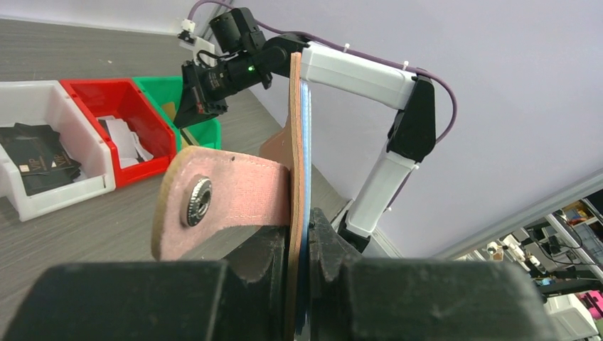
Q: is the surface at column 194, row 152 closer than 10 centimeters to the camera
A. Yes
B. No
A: A. Yes
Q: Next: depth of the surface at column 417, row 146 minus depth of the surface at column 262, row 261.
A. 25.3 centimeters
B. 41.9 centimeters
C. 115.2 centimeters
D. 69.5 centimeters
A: B. 41.9 centimeters
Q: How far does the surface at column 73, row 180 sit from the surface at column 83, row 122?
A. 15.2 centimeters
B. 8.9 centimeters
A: B. 8.9 centimeters
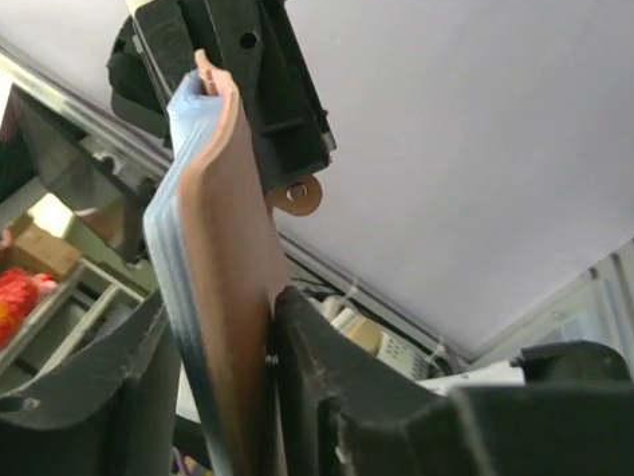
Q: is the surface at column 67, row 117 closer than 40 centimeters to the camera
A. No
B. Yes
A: A. No
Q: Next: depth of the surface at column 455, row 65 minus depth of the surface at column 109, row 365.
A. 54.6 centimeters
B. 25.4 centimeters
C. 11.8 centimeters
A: A. 54.6 centimeters
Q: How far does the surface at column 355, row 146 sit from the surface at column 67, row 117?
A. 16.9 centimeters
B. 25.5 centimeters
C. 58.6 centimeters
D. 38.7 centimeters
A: D. 38.7 centimeters
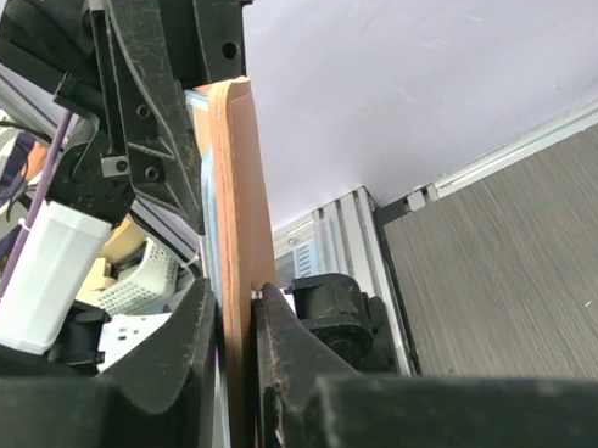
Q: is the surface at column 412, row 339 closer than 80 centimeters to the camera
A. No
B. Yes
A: B. Yes
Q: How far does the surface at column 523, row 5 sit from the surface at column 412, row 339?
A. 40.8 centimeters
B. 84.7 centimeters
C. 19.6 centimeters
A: A. 40.8 centimeters
